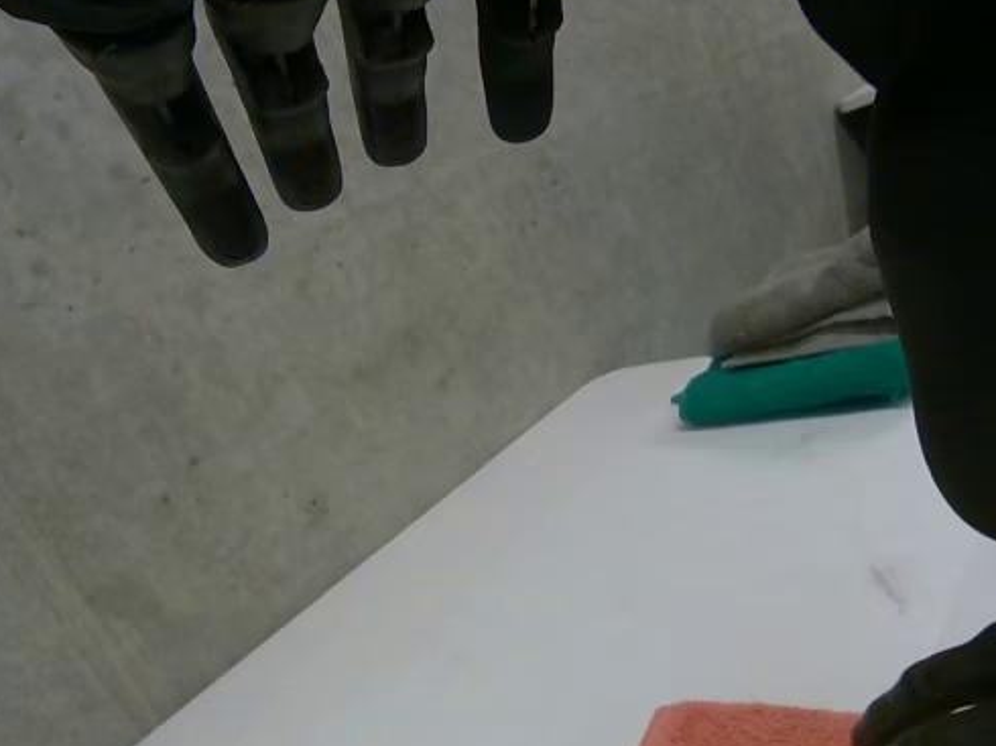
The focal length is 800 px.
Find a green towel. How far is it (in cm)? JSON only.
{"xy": [862, 377], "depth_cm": 61.4}
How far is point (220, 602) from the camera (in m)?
0.684
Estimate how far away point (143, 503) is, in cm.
64.4
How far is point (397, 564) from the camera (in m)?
0.743
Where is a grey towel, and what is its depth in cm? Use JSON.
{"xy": [822, 301], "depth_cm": 65.3}
